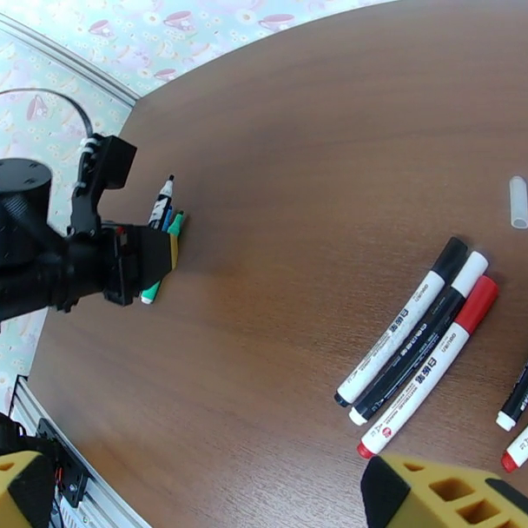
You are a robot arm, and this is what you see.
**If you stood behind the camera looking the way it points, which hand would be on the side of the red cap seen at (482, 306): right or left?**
right

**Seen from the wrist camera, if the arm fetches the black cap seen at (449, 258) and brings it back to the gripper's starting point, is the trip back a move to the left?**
yes

